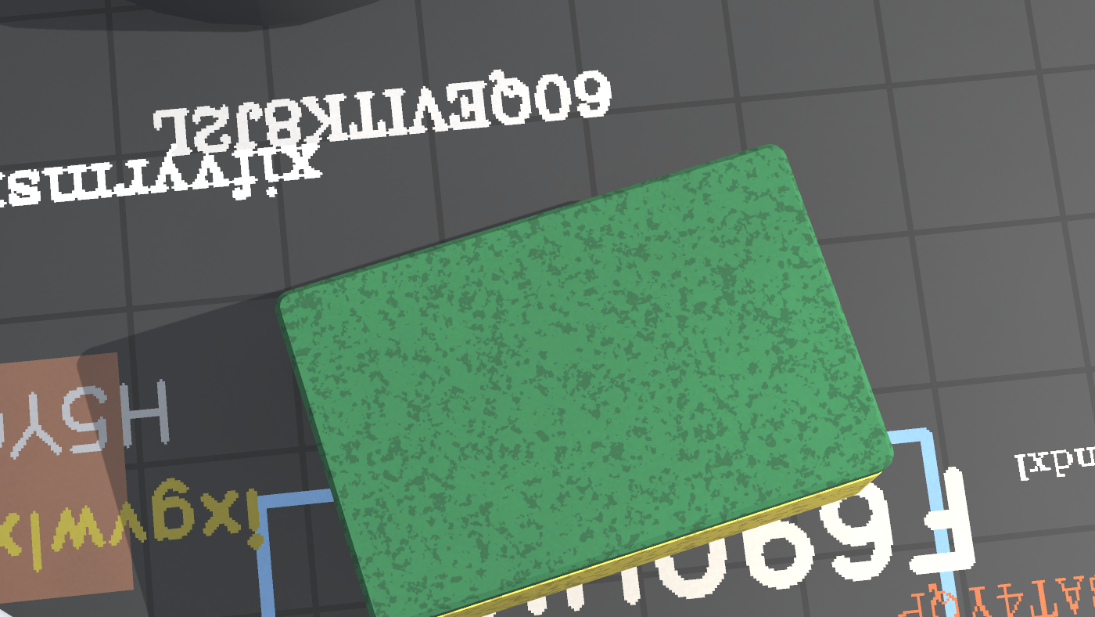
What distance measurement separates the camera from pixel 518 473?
41.1cm

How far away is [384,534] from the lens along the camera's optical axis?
1.338 ft

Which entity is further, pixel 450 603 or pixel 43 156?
pixel 43 156

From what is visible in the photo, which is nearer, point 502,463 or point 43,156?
point 502,463

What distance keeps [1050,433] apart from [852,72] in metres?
0.08

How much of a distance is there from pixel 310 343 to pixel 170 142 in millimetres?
66

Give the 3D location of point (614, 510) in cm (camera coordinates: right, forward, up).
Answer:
(1.2, 41.1, -3.6)

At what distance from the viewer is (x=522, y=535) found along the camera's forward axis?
0.41 metres

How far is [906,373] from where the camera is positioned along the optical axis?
0.45 meters

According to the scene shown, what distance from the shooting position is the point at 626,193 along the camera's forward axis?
16.70 inches

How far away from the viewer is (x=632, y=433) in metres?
0.41

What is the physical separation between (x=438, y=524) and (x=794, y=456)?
65 mm

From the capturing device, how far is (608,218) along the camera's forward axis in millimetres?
423

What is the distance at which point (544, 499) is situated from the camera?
411 mm

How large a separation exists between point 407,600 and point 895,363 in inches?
4.41

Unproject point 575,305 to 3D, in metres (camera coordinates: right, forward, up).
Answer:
(0.005, 0.419, 0.001)

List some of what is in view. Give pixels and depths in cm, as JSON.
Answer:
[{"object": "sponge", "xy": [583, 390], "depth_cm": 41.5}]
